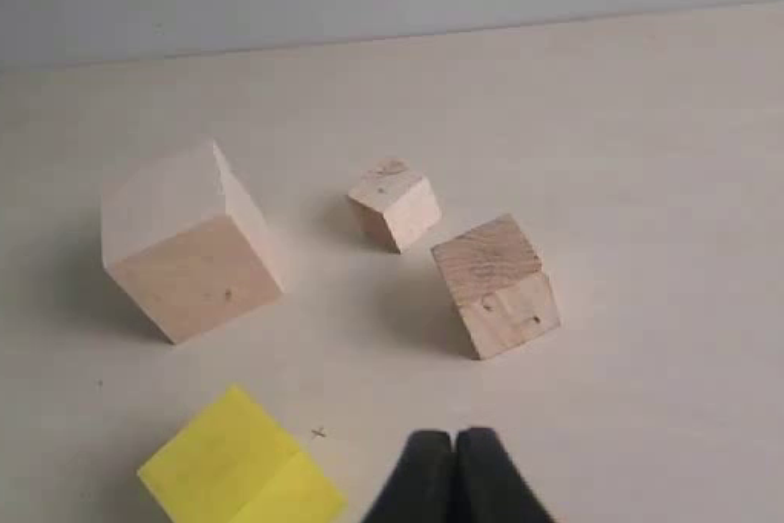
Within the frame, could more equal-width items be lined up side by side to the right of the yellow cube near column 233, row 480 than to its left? yes
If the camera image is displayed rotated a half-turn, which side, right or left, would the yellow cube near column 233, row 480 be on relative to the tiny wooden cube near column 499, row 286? right
